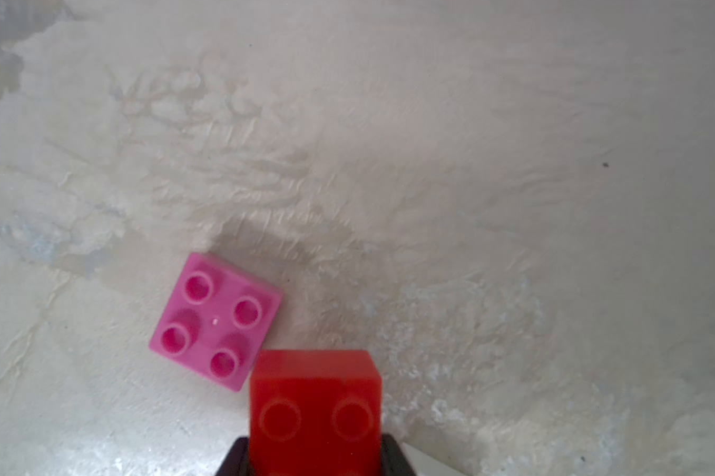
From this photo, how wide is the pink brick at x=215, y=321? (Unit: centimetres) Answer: Around 3.2cm, I'd say.
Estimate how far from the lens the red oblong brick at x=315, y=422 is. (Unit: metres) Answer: It's about 0.080m away.
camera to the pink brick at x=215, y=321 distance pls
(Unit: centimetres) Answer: 11.2cm, roughly.
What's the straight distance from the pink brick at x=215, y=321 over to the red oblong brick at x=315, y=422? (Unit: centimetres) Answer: Straight line: 4.8cm.
